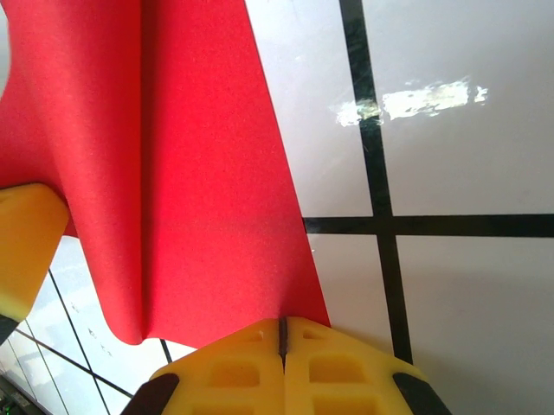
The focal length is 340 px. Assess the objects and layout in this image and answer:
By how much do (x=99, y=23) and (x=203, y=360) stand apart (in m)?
0.072

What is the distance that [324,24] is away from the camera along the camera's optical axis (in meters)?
0.061

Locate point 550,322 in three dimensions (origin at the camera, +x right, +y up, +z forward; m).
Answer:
(0.045, -0.018, 0.056)

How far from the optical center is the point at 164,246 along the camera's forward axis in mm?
113

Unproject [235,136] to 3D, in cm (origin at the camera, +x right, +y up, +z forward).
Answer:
(-1.0, 1.8, 8.1)

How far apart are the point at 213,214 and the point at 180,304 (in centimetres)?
4.4

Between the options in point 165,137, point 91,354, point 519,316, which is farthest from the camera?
point 91,354

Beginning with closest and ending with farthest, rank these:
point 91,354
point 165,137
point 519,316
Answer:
point 519,316 → point 165,137 → point 91,354

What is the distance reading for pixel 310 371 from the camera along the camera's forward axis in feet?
0.226

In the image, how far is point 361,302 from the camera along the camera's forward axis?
0.077 metres

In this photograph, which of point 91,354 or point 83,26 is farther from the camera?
point 91,354

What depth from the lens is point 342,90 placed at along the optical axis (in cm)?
6.3

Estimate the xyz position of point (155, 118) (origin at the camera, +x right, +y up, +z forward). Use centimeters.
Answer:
(-3.3, 2.5, 9.3)

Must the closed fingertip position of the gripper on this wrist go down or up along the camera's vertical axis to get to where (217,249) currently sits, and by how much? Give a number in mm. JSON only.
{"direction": "up", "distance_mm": 23}

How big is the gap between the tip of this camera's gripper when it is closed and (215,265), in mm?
28

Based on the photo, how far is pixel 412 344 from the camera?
0.239 feet

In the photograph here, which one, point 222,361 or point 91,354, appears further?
point 91,354

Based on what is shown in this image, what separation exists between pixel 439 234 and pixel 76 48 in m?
0.081

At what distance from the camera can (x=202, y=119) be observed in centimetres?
8.4

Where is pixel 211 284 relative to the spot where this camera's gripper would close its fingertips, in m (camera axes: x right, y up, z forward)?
(-0.022, 0.012, 0.013)

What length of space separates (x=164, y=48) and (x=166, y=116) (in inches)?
0.65

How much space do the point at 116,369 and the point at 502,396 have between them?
18.5 centimetres

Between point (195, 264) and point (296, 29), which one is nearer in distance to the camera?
point (296, 29)

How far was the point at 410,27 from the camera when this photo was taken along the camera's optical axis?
0.176 ft

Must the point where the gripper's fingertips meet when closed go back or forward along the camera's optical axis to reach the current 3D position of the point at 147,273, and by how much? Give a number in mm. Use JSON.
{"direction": "forward", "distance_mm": 32}

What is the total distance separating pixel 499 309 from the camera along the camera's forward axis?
0.197 feet
